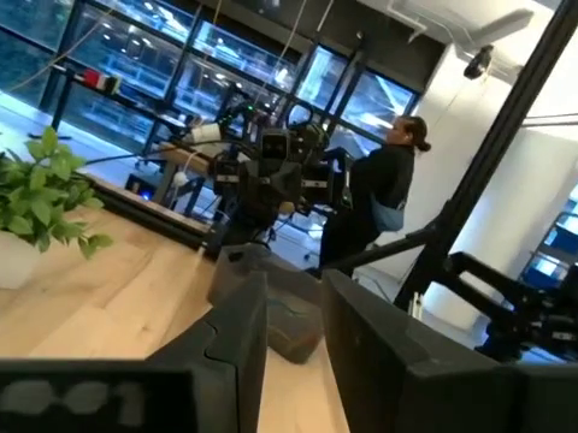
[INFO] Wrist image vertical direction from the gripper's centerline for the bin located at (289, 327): down
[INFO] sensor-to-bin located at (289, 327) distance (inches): 21
